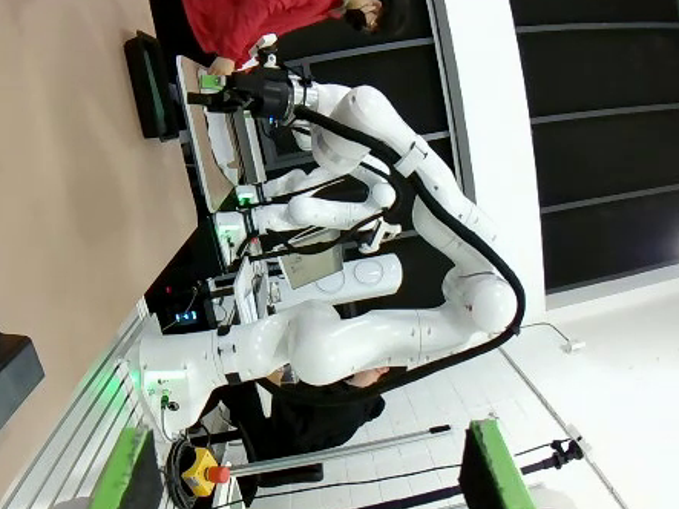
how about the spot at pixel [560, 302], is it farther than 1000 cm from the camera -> no
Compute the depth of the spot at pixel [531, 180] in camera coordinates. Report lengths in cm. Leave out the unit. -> 488.6
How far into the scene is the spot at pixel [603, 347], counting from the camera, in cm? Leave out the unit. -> 451.9
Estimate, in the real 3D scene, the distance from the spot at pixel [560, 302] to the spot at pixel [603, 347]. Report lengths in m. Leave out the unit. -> 0.887
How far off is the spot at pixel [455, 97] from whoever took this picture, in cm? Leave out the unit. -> 464.5
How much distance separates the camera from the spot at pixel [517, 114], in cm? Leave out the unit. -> 469.3
